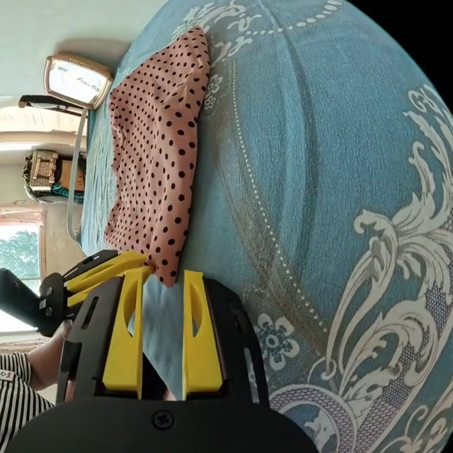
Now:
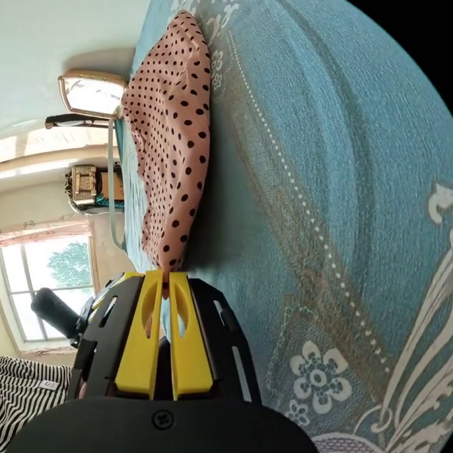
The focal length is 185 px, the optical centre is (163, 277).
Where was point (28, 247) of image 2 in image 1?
out of view
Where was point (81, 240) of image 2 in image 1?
[30, 229]
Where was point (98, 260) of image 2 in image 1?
[47, 251]
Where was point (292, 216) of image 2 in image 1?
[253, 222]
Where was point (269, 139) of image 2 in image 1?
[244, 162]
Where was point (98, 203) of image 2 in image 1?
[54, 191]
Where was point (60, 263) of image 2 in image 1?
[6, 252]
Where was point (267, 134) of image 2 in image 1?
[243, 158]
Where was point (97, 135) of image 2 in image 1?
[67, 121]
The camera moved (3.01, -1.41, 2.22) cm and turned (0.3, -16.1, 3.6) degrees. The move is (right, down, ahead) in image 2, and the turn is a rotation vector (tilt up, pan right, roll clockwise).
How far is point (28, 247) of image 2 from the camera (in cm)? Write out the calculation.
Match in image 1: out of view, so can't triangulate
Depth by eye ≈ 326.9 cm
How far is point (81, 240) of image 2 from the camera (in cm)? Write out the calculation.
Match in image 1: (30, 229)
Lens distortion: too large to triangulate
Depth by eye ≈ 347.7 cm
